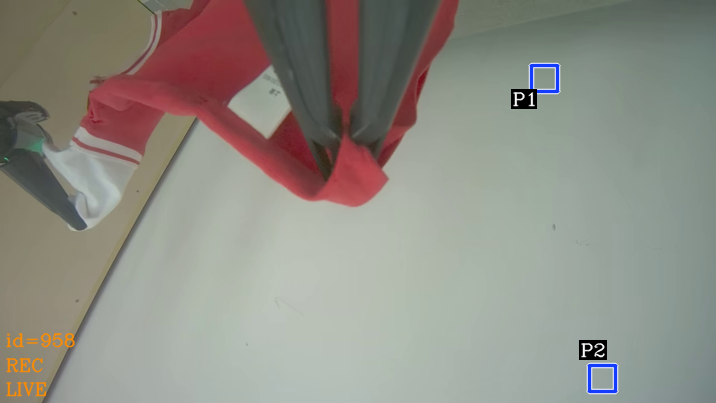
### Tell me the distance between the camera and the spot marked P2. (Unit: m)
0.281

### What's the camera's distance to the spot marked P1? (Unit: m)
0.451

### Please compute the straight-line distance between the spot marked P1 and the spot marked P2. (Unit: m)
0.441

